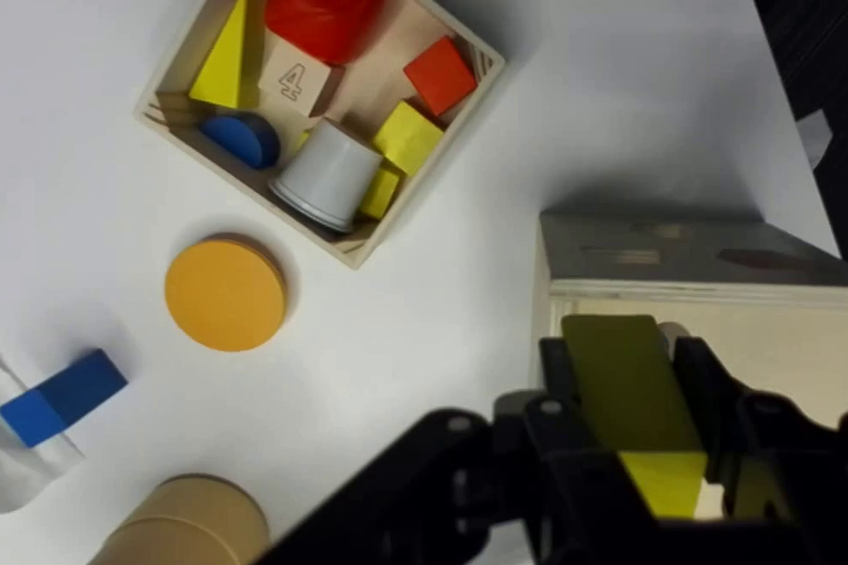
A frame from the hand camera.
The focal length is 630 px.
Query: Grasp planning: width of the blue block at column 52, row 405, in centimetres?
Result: about 3 centimetres
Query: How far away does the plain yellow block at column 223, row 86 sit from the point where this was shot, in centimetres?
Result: about 32 centimetres
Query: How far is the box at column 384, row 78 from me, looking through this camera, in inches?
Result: about 14 inches
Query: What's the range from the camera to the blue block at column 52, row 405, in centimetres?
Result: about 36 centimetres
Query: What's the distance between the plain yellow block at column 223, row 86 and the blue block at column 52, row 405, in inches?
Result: about 8 inches
